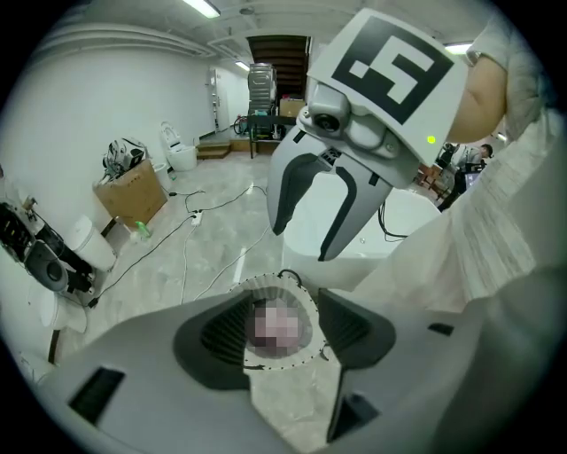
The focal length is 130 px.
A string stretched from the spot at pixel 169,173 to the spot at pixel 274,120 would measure 7.8 ft.
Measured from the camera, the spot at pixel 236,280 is 3.1 ft away.
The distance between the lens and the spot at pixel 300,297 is 1.8 ft.
